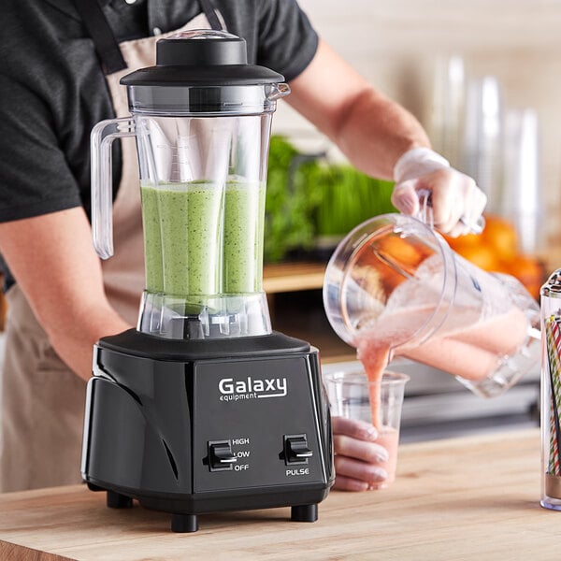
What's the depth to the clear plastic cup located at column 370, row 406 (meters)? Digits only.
2.01

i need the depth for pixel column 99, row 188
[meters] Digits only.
1.91

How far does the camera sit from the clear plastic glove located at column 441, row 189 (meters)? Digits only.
2.09

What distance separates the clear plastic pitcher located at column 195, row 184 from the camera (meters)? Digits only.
1.86

